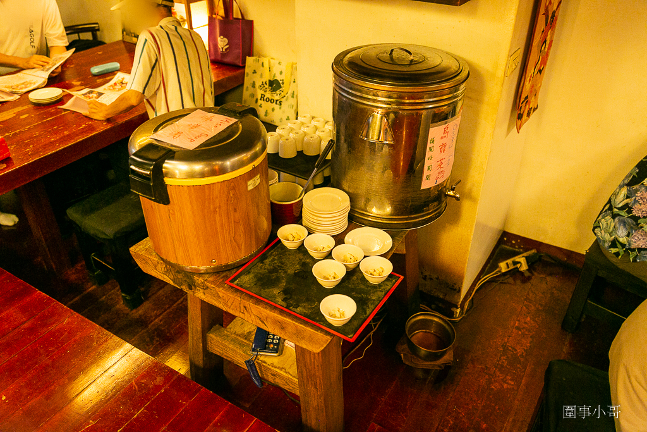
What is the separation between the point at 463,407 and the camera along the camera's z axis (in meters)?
2.43

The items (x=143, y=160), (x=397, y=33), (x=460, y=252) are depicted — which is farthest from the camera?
(x=460, y=252)

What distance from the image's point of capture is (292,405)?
2.42 metres

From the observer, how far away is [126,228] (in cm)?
267

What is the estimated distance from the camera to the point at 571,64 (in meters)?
2.82

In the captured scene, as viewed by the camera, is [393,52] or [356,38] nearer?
[393,52]

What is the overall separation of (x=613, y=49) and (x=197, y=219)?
2.62 m

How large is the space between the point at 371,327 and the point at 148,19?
2366mm

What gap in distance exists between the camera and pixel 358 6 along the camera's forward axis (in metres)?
2.29

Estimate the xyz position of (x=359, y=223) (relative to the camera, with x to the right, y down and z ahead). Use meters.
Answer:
(0.17, 0.04, 2.10)

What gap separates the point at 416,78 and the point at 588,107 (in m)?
1.77

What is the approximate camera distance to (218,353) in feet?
7.44

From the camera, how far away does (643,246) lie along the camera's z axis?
7.71ft

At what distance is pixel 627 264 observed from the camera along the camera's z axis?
2471mm

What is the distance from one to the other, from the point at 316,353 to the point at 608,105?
248 centimetres

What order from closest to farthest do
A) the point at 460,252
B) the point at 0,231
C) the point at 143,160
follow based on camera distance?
the point at 143,160, the point at 460,252, the point at 0,231

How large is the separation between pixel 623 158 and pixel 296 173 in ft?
7.22

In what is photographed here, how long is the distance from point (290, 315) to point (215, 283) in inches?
13.3

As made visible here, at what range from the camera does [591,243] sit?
10.8ft

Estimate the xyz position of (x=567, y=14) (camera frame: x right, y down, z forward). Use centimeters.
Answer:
(146, -120, 267)

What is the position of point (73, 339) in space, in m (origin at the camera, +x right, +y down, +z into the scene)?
(-1.12, 0.55, 1.99)

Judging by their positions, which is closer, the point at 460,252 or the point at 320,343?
the point at 320,343

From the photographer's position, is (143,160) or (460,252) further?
(460,252)
